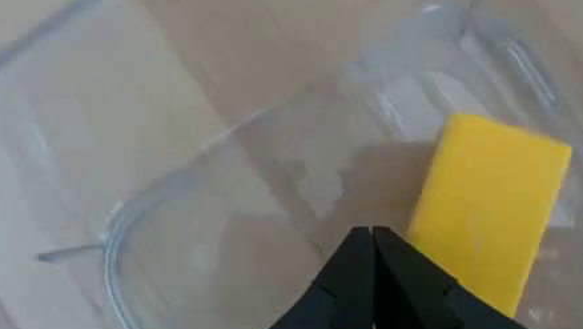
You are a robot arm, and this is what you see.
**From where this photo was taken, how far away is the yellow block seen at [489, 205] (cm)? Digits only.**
9.2

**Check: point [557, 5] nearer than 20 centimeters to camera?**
Yes.

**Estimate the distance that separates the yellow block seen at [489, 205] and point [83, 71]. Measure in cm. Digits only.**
11.9

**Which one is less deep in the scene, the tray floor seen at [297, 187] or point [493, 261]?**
point [493, 261]

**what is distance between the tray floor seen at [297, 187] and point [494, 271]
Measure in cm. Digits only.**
5.4

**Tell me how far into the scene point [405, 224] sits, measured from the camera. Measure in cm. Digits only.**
11.3

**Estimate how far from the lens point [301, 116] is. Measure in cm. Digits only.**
12.0

